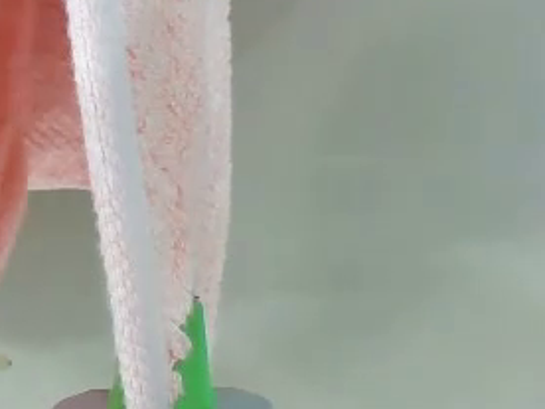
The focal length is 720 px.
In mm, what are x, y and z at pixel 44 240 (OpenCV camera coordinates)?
(-174, 29, 532)

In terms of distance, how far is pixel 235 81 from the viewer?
1.594 feet

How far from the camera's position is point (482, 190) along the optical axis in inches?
19.42

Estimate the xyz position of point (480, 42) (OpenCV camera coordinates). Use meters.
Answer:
(0.143, -0.107, 0.465)

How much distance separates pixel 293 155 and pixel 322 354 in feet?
0.511

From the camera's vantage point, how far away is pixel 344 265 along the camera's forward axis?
517 millimetres

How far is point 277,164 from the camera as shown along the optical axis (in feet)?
1.640

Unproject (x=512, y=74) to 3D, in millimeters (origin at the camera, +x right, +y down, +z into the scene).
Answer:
(166, -86, 469)

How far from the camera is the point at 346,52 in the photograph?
1.555ft

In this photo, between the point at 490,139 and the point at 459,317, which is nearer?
the point at 490,139

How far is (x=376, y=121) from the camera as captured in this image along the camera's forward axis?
1.593 feet

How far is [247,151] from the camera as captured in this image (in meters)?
0.499

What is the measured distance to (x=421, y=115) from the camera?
48.2 cm

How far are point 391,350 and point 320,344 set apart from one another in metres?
0.054

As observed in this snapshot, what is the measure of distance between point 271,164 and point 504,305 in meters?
0.203

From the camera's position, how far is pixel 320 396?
0.549 meters

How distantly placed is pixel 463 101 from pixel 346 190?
0.102 m

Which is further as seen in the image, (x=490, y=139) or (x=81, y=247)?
(x=81, y=247)

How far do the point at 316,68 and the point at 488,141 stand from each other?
0.130 m

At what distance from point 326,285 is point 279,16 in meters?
0.194
